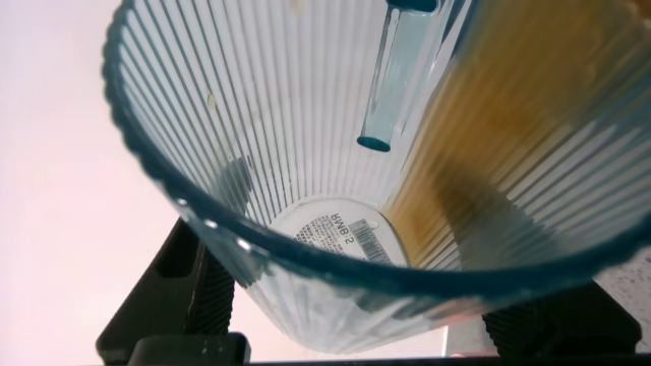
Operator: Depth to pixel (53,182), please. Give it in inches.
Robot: Roughly 14.7 inches
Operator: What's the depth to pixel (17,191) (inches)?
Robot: Roughly 14.6 inches
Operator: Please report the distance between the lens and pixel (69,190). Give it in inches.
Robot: Roughly 14.7 inches
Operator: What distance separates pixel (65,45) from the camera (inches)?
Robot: Roughly 14.8 inches
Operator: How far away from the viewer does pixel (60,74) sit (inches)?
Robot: Roughly 14.8 inches
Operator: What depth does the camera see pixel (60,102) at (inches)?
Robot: Roughly 14.8 inches
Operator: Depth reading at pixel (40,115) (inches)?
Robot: Roughly 14.8 inches
